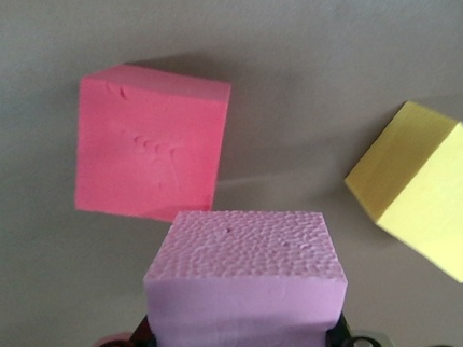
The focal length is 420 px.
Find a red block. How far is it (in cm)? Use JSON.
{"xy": [150, 142], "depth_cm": 18.2}
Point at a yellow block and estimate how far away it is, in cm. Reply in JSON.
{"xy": [445, 189], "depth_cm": 19.8}
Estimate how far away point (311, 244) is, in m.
0.144
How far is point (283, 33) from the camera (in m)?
0.228
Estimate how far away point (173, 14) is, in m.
0.221
